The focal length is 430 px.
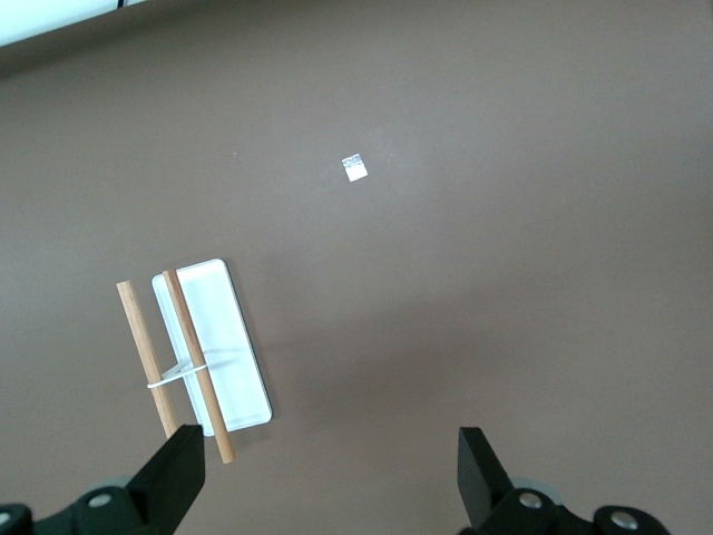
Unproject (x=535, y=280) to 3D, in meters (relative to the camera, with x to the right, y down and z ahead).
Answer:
(0.234, 0.011, 0.575)

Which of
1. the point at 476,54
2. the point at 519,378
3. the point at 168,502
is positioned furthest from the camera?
the point at 519,378

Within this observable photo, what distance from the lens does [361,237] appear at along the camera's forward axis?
58.0 cm

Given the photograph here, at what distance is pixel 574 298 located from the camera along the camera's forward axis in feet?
1.885

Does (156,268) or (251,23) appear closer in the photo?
(251,23)

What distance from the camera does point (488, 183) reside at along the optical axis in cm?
56.4

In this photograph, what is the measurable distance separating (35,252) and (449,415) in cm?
62.5

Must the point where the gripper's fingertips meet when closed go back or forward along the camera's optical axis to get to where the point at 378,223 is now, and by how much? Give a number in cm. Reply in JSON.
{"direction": "forward", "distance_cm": 41.2}

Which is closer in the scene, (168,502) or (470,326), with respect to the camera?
(168,502)

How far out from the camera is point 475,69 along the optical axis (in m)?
0.550

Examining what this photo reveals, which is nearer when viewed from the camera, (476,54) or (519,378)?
(476,54)

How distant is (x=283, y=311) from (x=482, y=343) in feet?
0.906

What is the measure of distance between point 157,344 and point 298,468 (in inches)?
10.51

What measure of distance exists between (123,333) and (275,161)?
0.327 metres

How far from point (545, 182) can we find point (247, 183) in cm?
39.3

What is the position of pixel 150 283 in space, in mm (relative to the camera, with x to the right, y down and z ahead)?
(-292, 16, 600)

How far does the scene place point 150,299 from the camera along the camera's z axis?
1.975 feet

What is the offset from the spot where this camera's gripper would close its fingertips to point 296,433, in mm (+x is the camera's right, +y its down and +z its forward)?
(-80, 166, 448)

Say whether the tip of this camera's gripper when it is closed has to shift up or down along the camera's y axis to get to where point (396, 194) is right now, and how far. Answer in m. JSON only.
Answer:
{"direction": "up", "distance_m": 0.165}

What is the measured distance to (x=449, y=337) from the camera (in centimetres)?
58.8

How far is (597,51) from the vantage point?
54.0 centimetres

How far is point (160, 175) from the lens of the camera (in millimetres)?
584

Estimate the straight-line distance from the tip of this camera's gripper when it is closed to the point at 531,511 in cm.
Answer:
8.2

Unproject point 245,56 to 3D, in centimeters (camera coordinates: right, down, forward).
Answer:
(-15.0, -28.3, 56.2)

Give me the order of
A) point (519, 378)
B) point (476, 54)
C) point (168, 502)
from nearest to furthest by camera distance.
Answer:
point (168, 502)
point (476, 54)
point (519, 378)

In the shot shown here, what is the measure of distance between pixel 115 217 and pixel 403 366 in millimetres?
448

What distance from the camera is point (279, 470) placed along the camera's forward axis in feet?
2.034
